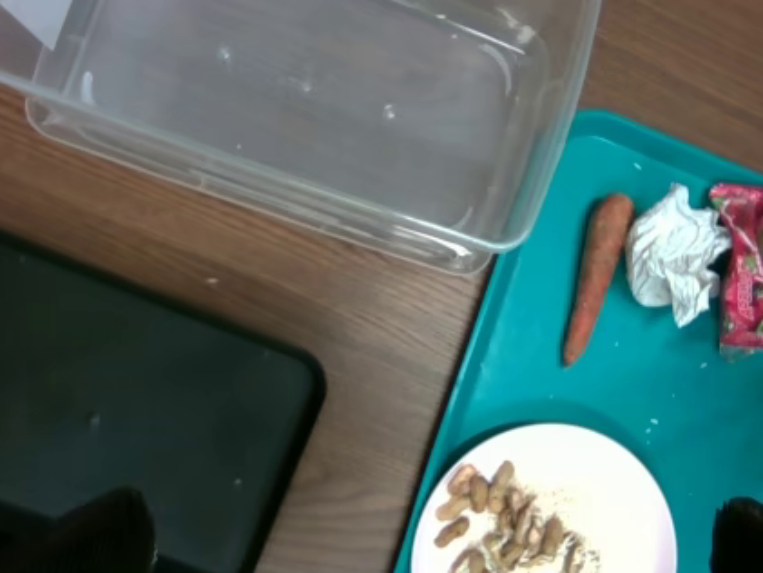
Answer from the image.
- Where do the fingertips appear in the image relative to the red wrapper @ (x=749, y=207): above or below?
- Below
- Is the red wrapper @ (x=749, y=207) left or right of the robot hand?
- Right
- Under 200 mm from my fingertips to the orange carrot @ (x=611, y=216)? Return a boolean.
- False
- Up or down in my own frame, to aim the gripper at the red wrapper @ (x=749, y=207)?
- Down
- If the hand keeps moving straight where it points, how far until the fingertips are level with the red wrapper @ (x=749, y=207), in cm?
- 33.9 cm
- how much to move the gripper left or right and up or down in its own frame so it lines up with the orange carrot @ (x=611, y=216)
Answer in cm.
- Right 12.3 cm, down 4.9 cm
